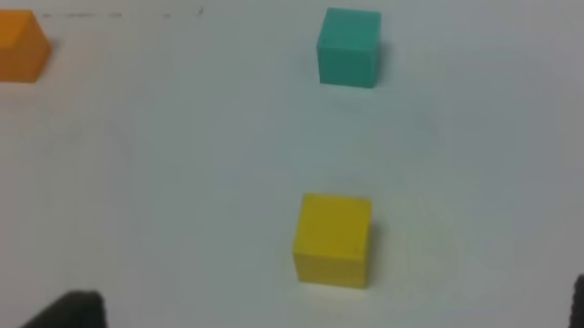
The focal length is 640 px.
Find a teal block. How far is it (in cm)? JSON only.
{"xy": [349, 47], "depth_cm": 40.6}
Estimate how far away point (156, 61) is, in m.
0.46
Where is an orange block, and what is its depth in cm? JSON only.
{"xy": [9, 45], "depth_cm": 43.4}
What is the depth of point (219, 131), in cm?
41.7
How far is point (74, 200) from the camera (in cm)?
39.1
